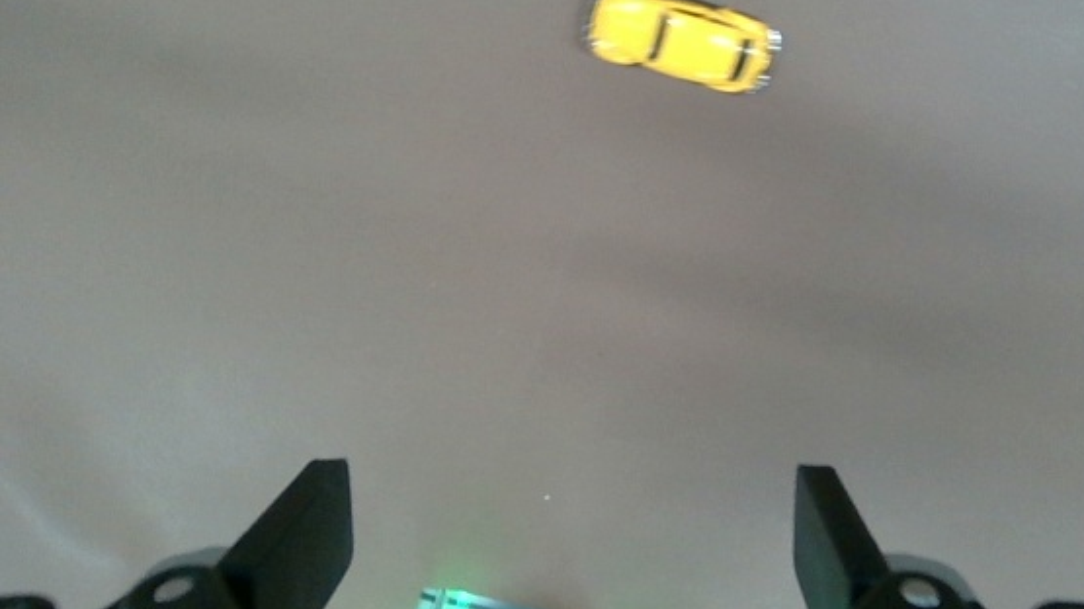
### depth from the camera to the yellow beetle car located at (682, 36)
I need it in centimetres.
42.3

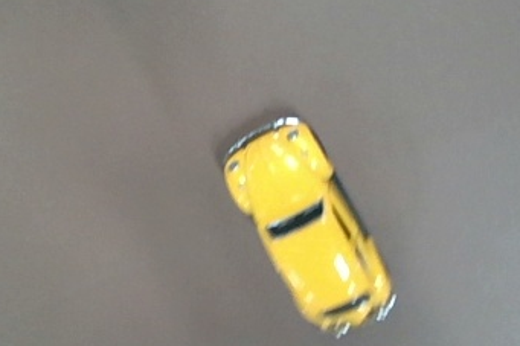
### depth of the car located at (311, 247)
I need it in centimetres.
26.7

